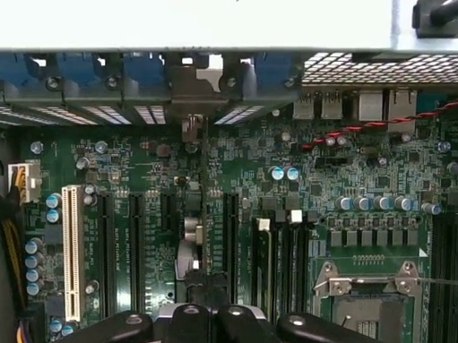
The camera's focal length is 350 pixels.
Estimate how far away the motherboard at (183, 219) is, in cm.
23.6
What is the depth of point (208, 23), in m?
0.080
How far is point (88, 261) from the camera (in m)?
0.232
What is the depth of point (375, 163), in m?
0.235
